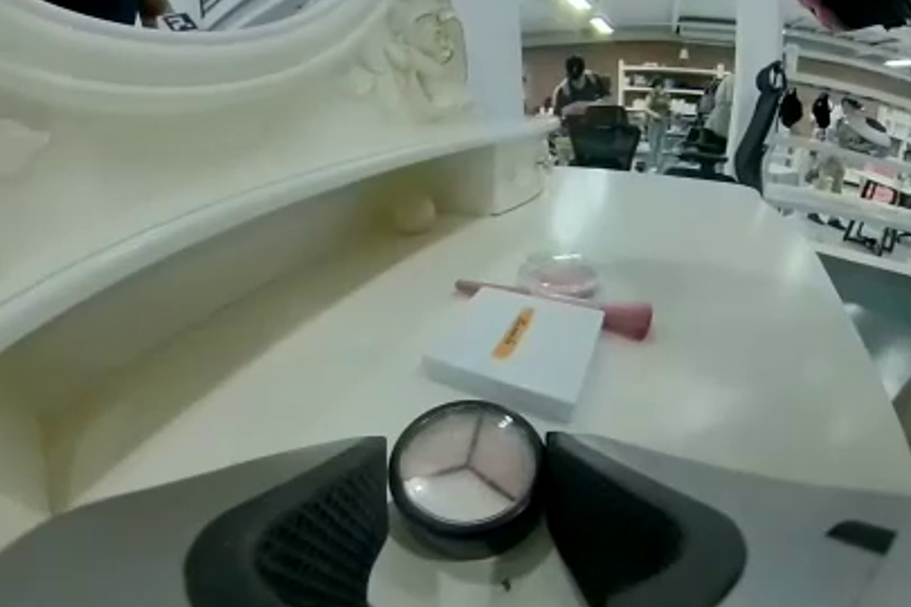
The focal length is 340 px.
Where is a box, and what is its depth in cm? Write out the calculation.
Pixel: (520, 354)
Edge pixels: (449, 320), (589, 370)
Apparent size = sqrt((589 - 449)^2 + (370 - 320)^2) = 149 px
Actual size: about 7.1 cm
Distance from the camera = focal length * actual size / apparent size = 340 * 7.1 / 149 = 16.2 cm
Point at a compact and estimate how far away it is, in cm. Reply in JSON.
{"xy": [464, 470], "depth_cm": 8.7}
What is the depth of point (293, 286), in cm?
24.0
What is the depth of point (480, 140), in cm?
26.4
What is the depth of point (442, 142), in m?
0.231
